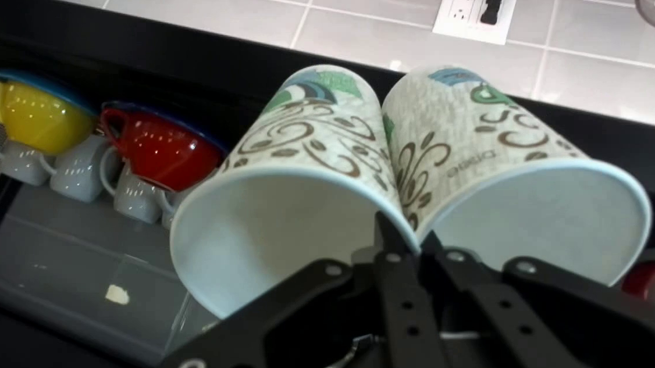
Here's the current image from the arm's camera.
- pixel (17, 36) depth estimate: 37.4 centimeters.
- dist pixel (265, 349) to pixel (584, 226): 13.6 centimeters.
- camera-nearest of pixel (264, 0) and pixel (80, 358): Pixel (80, 358).
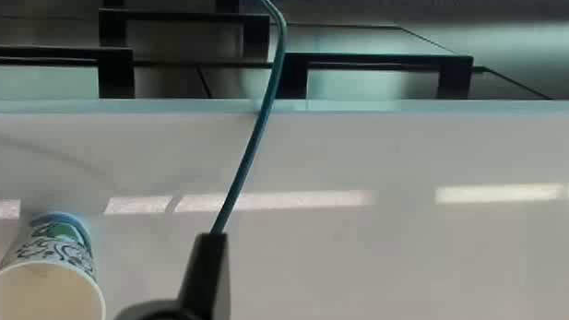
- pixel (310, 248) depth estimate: 63.2 centimeters.
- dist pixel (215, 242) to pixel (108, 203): 44.2 centimeters.
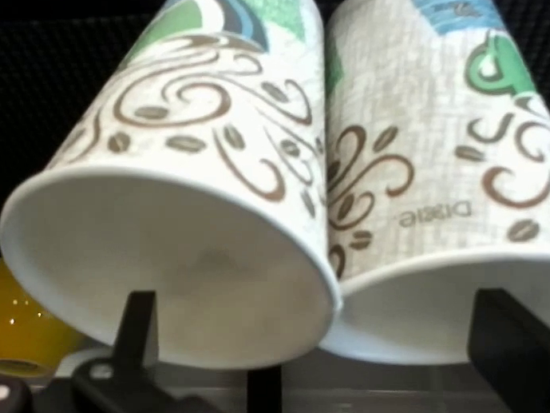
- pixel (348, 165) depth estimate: 17.3 centimeters.
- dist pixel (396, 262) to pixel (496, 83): 6.2 centimeters.
